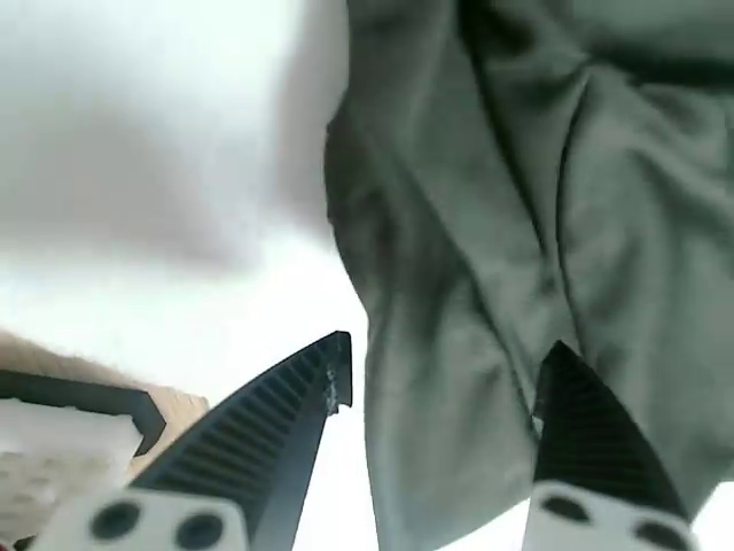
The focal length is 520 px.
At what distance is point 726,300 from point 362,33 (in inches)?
4.65

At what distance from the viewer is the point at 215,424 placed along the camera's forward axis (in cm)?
9.6

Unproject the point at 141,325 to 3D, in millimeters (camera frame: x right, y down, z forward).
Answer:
(-62, 16, 147)

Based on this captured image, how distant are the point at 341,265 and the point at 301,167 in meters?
0.029

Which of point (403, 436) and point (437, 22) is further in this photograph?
point (403, 436)

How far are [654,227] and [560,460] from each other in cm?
7.8

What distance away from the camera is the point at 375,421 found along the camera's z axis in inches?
5.85

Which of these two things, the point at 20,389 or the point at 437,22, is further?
the point at 20,389

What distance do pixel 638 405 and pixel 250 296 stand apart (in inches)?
4.59

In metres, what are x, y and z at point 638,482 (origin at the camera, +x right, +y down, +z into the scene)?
(0.044, 0.034, 0.082)

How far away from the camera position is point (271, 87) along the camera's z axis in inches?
4.98

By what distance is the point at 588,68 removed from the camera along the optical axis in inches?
4.99

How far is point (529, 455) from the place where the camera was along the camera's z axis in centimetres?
15.3

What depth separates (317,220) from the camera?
139 millimetres

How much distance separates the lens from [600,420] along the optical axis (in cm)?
9.7

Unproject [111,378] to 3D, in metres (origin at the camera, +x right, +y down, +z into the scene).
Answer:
(-0.073, 0.032, 0.154)

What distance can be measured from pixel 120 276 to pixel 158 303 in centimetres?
1.2

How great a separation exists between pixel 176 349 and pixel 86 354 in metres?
0.025

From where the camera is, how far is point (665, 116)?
5.12 inches

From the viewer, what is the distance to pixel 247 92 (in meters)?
0.127
